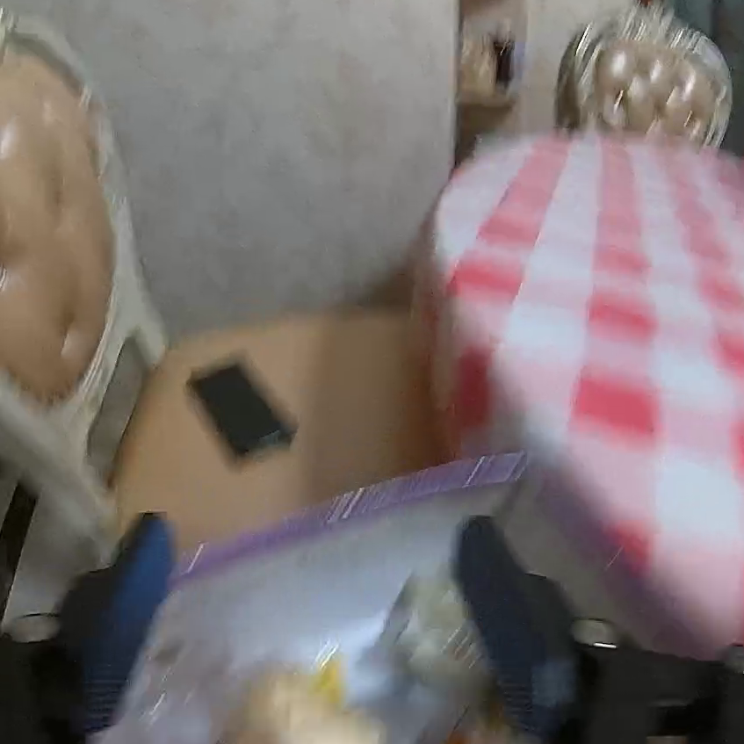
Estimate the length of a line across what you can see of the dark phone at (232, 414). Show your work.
True size ≈ 7.1 cm
Opposite edges: (215, 427), (262, 393)
Size in the image = √((262 - 215)² + (427 - 393)²) = 58 px
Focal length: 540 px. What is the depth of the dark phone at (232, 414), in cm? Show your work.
Depth = focal length × true size / size in the image = 540 × 7.1 / 58 = 66.1 cm
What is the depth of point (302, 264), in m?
1.204
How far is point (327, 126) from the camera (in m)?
1.009
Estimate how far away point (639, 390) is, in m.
0.289
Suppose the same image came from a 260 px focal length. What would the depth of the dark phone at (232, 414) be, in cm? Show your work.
Depth = focal length × true size / size in the image = 260 × 7.1 / 58 = 31.8 cm
